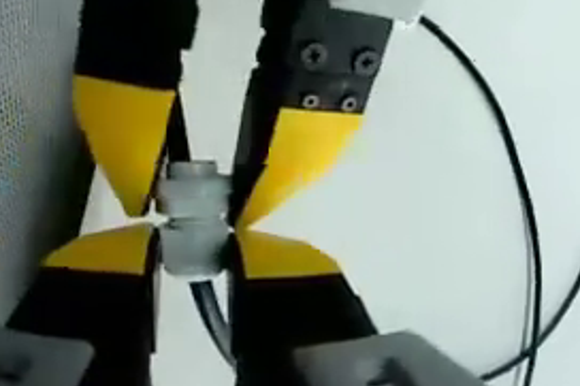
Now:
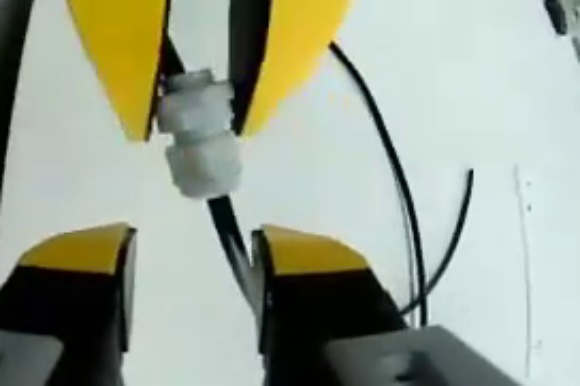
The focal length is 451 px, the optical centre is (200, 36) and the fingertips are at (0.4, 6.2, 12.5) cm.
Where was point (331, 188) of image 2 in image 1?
[449, 222]
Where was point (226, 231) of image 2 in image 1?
[207, 307]
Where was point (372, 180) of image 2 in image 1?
[496, 213]
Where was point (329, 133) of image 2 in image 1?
[453, 154]
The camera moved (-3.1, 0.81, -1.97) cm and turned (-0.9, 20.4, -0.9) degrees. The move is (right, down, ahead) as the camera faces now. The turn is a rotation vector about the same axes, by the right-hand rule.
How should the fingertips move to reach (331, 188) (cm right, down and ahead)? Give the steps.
Same point in image 1: (449, 222)
Lens distortion: too large to triangulate
Estimated depth: about 30.8 cm
Right of the camera: about 9.6 cm
Down from the camera: about 11.2 cm
Offset = (right, down, depth) - fingertips = (9.6, 11.2, 30.8) - (0.4, 6.2, 12.5) = (9.2, 5.0, 18.3) cm
Is that point where the fingertips would close? no
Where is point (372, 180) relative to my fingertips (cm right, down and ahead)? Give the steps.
Same point in image 1: (496, 213)
Lens distortion: too large to triangulate
Estimated depth: about 33.0 cm
Right of the camera: about 13.7 cm
Down from the camera: about 11.6 cm
Offset = (right, down, depth) - fingertips = (13.7, 11.6, 33.0) - (0.4, 6.2, 12.5) = (13.3, 5.4, 20.5) cm
Is that point where the fingertips would close? no
